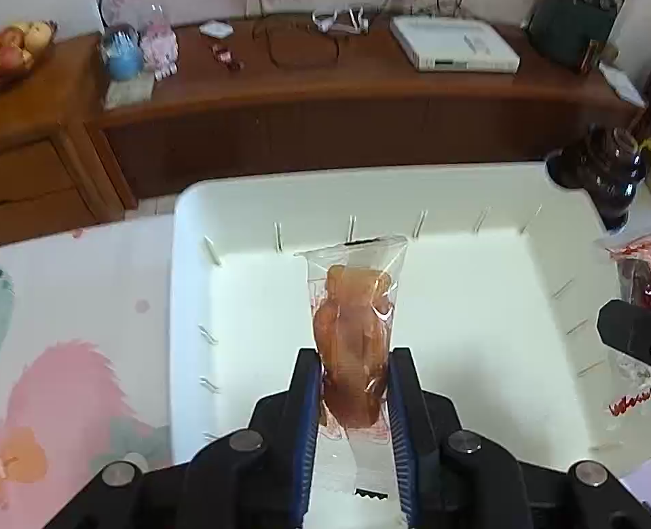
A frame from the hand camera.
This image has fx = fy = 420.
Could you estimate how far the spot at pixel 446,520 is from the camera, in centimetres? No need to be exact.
6
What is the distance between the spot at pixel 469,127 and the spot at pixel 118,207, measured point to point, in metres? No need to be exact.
1.04
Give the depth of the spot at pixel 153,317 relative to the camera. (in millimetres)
315
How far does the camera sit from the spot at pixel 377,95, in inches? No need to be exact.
38
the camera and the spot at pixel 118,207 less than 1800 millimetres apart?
Yes.
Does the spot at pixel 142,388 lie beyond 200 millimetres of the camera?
Yes.
